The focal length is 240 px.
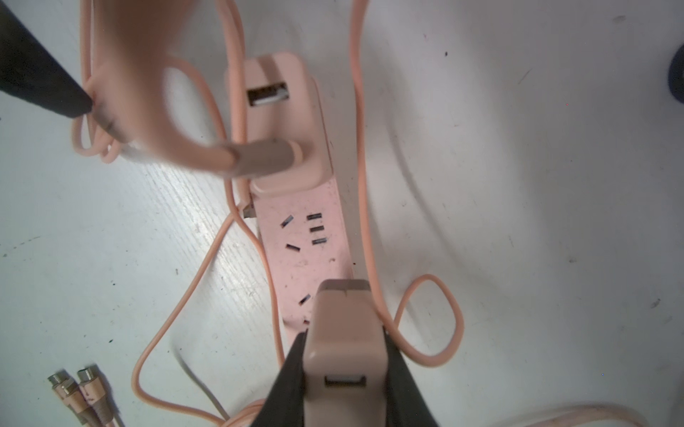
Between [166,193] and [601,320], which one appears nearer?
[166,193]

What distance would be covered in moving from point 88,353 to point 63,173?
113 millimetres

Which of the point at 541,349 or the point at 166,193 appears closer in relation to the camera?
the point at 166,193

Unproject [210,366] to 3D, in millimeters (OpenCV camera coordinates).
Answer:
(-94, 101, 168)

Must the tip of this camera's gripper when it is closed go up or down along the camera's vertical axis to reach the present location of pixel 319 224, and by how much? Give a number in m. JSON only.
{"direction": "up", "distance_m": 0.045}

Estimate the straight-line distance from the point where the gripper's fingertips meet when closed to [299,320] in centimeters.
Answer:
4.9

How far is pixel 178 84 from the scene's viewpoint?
13.8 centimetres

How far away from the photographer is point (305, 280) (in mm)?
132

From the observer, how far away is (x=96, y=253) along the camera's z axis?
0.151m

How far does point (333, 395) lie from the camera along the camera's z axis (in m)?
0.074

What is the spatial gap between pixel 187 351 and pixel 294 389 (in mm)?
142

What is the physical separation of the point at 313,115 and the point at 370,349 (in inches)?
2.73

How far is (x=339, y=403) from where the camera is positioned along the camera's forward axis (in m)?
0.074

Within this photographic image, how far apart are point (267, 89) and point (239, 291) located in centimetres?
13.0

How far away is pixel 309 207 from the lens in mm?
126

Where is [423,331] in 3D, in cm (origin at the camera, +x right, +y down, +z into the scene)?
(5.6, 7.9, 17.1)

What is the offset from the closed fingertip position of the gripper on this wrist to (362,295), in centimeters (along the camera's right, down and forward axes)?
(0.7, -1.9, 0.2)

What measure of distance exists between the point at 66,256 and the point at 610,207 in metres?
0.358

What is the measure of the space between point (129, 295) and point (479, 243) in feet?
0.770

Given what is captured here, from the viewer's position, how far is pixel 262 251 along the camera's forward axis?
0.510 feet

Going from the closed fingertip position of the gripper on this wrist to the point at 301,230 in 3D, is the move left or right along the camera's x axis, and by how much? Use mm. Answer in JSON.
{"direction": "left", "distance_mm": 23}

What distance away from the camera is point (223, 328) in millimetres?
164

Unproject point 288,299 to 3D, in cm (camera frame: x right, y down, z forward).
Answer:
(-3.1, 4.5, 13.3)

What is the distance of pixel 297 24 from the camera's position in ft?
0.444

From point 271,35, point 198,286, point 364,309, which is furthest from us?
point 198,286

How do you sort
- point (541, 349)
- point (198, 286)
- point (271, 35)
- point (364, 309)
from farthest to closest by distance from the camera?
point (541, 349)
point (198, 286)
point (271, 35)
point (364, 309)

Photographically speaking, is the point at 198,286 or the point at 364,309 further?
the point at 198,286
